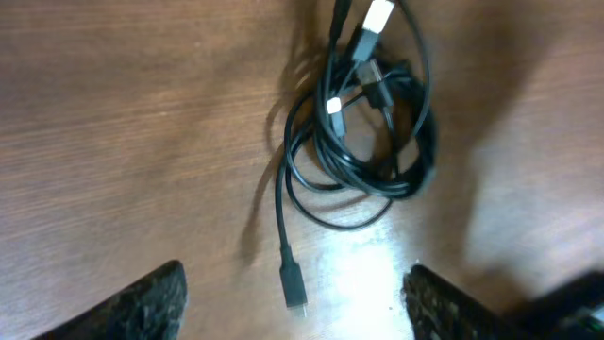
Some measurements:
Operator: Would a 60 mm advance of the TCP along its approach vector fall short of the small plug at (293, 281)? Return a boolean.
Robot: true
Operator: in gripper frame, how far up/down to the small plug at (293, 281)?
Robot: 82 mm down
